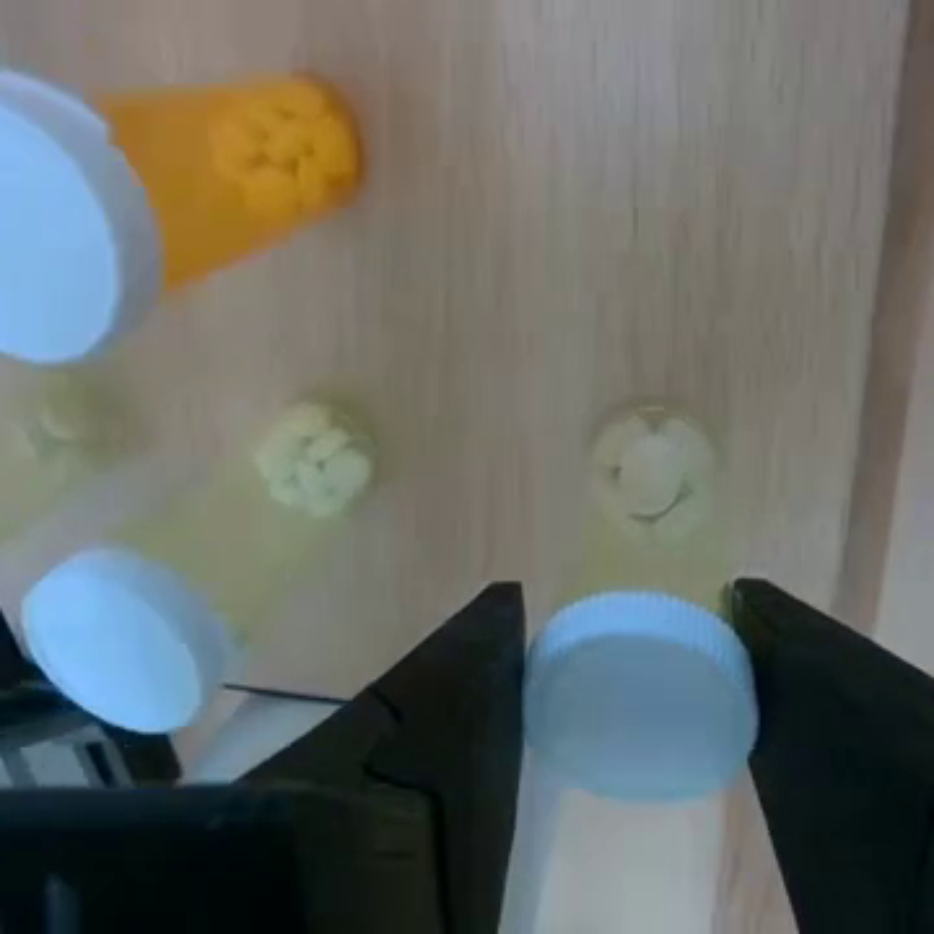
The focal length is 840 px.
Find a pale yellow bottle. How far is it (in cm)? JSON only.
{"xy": [143, 613], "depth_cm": 10.2}
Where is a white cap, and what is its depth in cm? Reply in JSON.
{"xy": [11, 195], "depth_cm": 8.0}
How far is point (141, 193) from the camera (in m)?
0.085
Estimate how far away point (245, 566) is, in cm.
12.1
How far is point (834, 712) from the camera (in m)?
0.074
